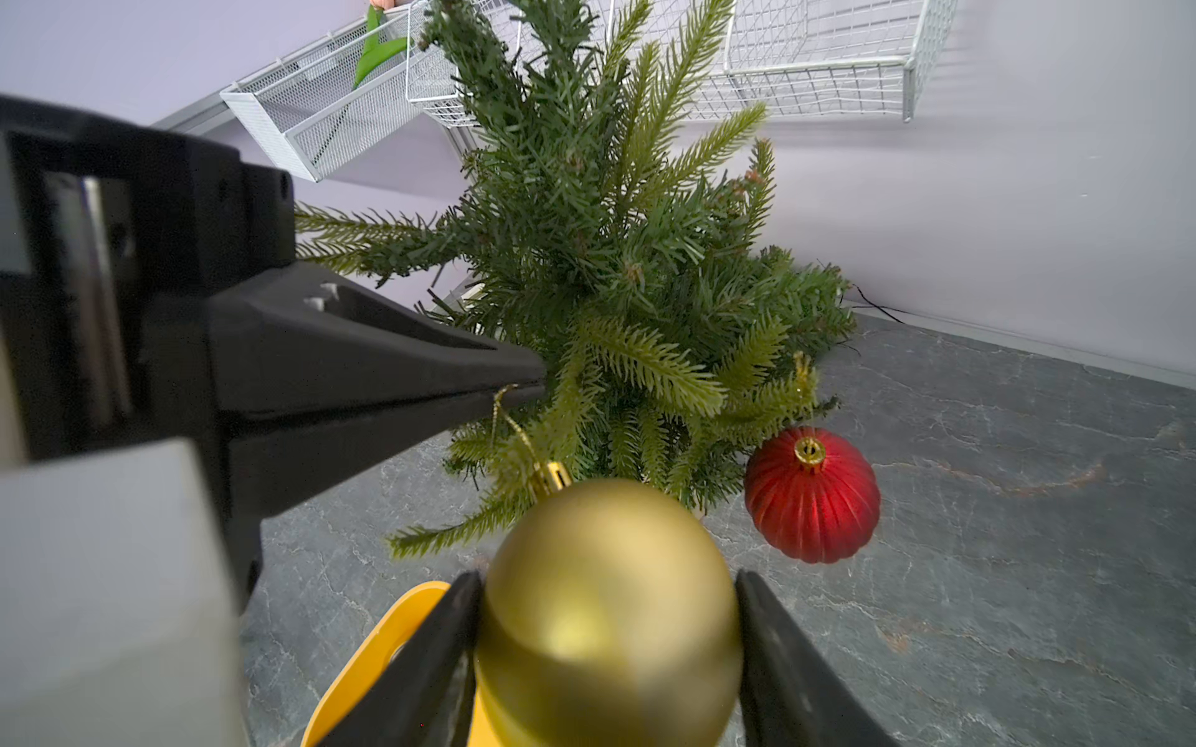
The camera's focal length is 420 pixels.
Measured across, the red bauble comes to 0.053 m.
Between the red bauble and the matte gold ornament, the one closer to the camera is the matte gold ornament.
